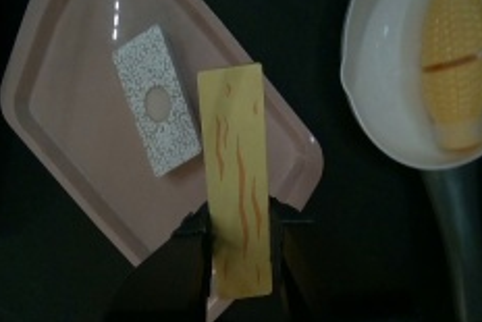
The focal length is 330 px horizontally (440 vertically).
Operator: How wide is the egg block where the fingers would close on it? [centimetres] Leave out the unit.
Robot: 2.3
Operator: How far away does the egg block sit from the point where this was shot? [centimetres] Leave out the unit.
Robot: 12.4
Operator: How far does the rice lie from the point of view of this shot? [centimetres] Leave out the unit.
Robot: 21.6
